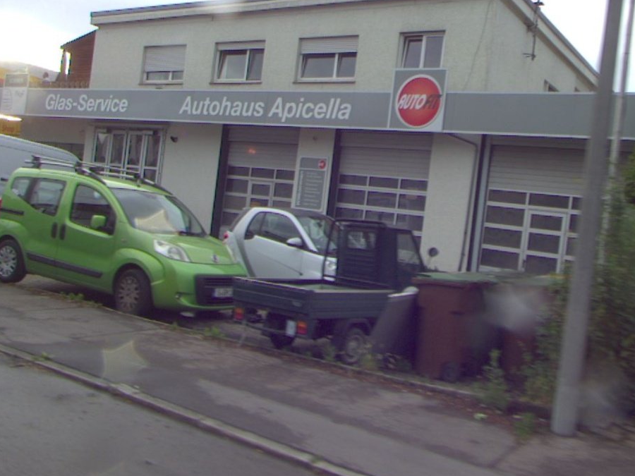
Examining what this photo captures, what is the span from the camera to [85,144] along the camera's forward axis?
87.5 ft

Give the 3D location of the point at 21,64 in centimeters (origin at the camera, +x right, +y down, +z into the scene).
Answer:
(-1251, -709, 3029)

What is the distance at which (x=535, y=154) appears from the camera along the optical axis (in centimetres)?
1591

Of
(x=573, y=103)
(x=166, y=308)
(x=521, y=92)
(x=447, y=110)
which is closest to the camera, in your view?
(x=166, y=308)

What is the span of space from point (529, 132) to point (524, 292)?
8.59 metres

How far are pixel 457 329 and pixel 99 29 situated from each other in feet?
71.6

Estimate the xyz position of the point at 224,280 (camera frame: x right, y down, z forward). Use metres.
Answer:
(-1.20, 0.53, 9.22)

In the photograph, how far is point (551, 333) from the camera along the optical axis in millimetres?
6433

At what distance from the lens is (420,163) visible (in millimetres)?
17776

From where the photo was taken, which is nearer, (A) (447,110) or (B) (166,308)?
(B) (166,308)

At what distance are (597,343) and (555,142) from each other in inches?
411

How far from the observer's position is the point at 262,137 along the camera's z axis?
68.4ft

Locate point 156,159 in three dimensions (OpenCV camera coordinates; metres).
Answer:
(-6.28, -2.96, 27.73)

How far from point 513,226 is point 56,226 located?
12547 mm

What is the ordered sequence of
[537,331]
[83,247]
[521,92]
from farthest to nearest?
1. [521,92]
2. [83,247]
3. [537,331]

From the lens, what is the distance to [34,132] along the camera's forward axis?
28.6 metres

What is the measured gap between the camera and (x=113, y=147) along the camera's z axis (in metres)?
24.5

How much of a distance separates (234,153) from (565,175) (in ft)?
33.7

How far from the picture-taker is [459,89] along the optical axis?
16858mm

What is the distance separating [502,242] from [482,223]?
1.87 metres

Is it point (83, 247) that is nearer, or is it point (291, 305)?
point (291, 305)

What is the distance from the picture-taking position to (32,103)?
25.3m

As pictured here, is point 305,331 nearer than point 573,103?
Yes
